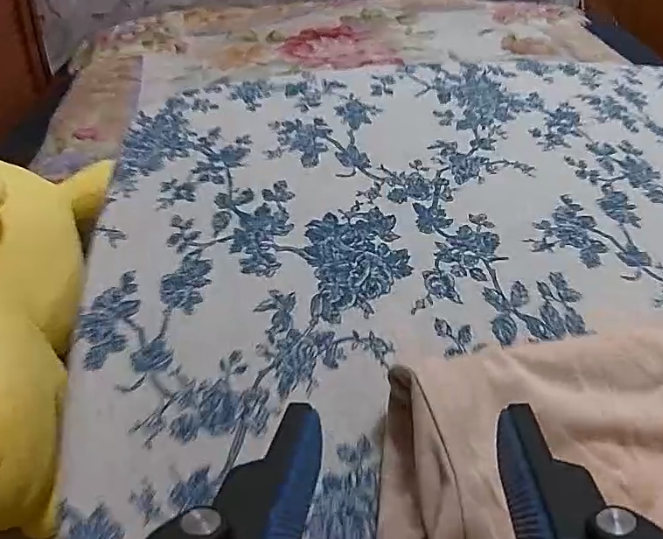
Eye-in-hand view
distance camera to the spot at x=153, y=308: 22.5 centimeters
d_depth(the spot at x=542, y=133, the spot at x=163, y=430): 13.9 centimeters
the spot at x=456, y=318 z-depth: 21.4 centimeters
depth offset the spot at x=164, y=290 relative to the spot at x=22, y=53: -72.5 centimeters
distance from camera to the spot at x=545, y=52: 112.3 centimeters
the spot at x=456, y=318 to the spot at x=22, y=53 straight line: 115.1 centimeters
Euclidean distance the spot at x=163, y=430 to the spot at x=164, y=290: 7.1 centimeters
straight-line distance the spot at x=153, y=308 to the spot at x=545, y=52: 118.9 centimeters
